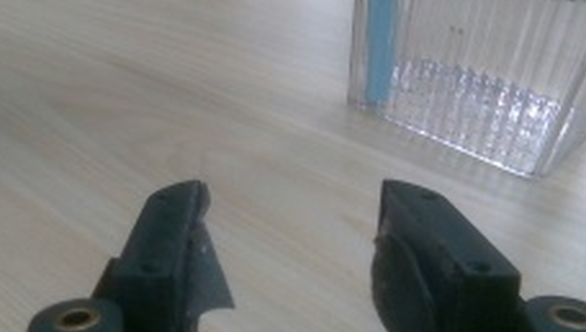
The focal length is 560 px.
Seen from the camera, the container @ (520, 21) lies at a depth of 21.2 cm.
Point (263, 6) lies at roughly 39.8 cm from the camera.
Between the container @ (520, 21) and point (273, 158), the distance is 10.6 cm.
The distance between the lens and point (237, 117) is 26.7 cm.
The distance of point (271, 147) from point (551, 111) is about 11.0 cm.
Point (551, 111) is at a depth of 21.9 cm.
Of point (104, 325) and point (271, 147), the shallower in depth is point (104, 325).
